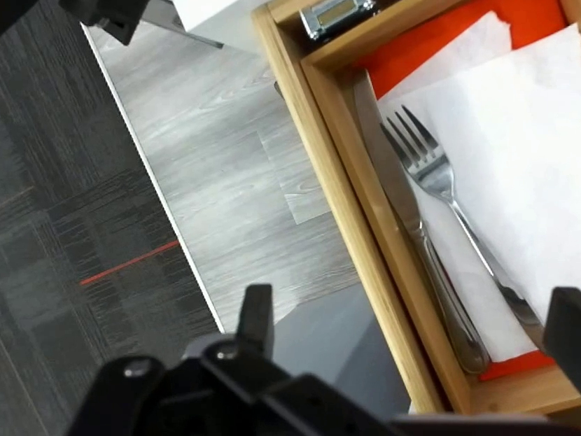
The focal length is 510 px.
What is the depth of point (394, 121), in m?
0.35
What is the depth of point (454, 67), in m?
0.33
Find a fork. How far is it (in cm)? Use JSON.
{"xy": [416, 148], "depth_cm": 34.9}
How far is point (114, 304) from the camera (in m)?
1.37
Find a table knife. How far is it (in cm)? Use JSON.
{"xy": [463, 334], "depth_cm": 36.9}
